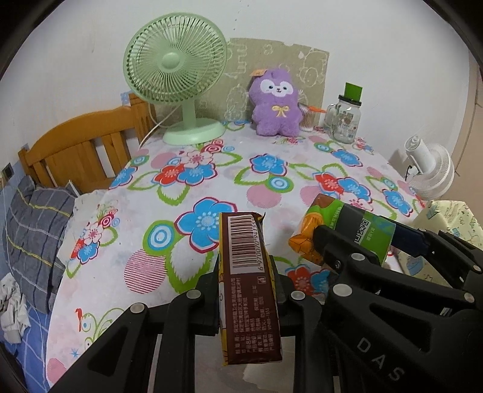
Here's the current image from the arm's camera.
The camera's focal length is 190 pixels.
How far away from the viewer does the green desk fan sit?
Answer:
271 millimetres or so.
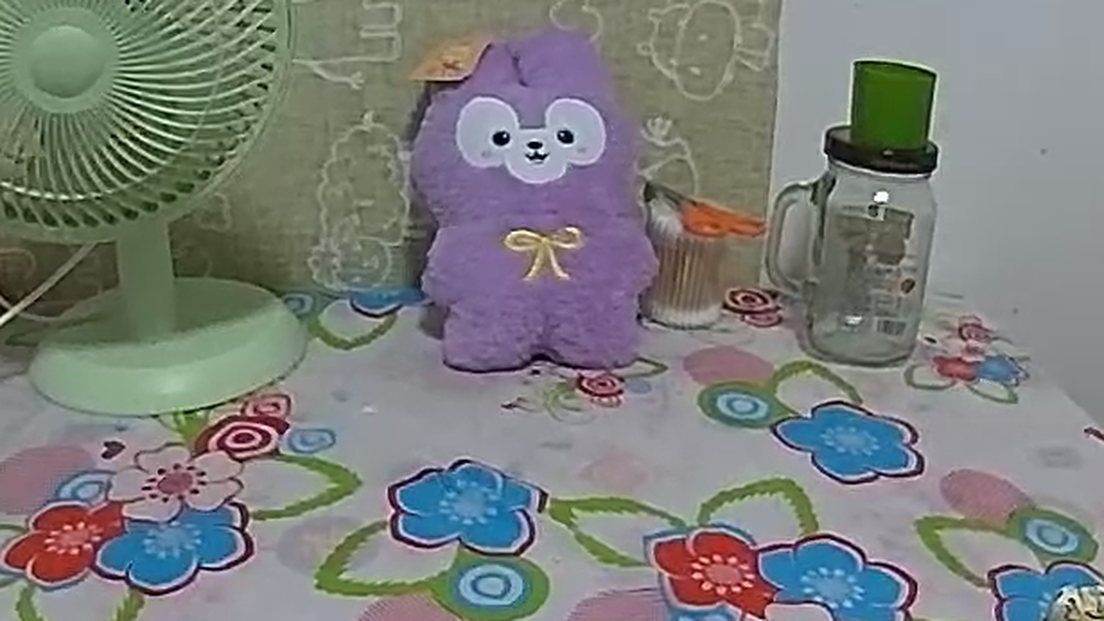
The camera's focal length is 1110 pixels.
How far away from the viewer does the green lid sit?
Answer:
605 millimetres or so.
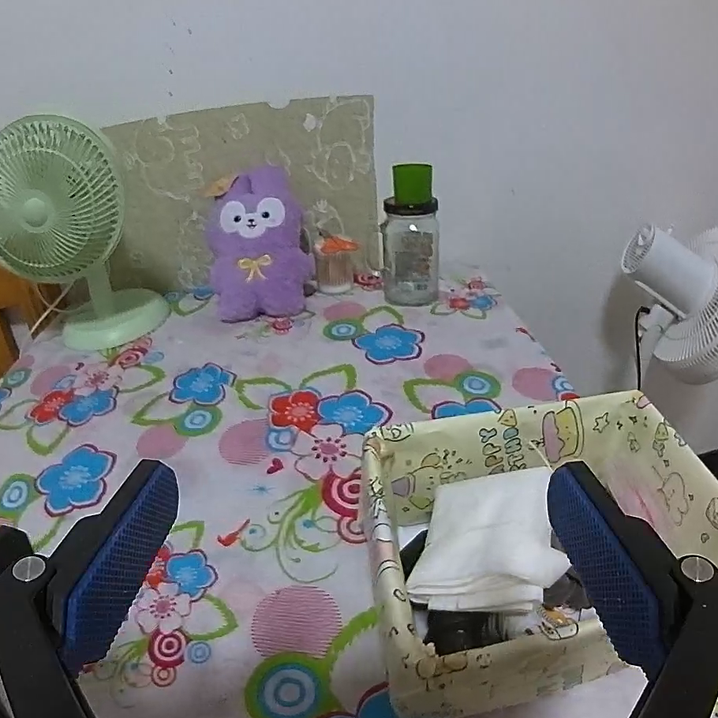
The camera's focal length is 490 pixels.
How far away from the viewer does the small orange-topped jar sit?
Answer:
690 millimetres or so.
